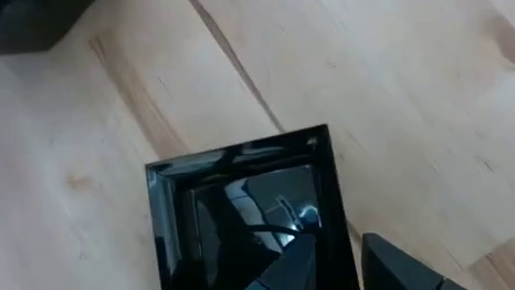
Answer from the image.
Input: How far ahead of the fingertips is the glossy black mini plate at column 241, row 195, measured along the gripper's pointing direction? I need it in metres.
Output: about 0.019 m
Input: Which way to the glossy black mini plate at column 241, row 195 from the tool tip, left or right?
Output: left
